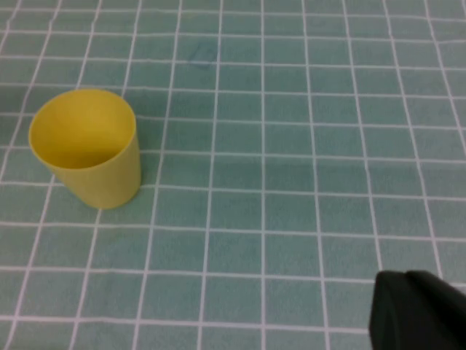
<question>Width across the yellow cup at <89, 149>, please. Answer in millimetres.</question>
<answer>approx. 103 mm</answer>
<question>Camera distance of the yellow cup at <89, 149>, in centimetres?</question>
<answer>approx. 40.2 cm</answer>
